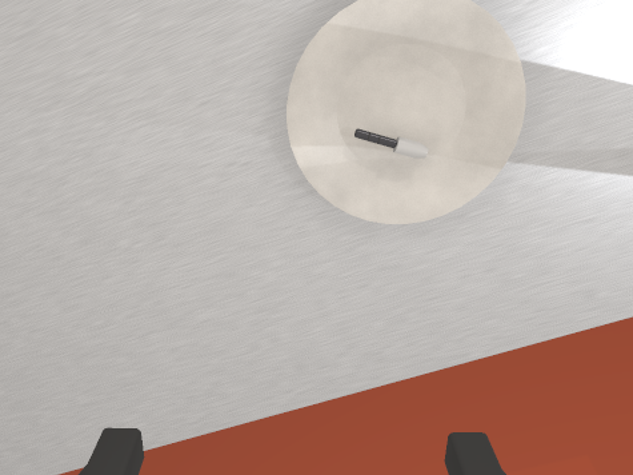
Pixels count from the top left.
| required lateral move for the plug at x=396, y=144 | right |
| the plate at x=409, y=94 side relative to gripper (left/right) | right |
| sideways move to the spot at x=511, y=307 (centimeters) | 17.5 to the right |
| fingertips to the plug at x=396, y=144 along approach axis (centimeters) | 27.2 |
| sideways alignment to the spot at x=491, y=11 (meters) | 0.125 to the right |
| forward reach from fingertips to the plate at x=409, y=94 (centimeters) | 27.8 |
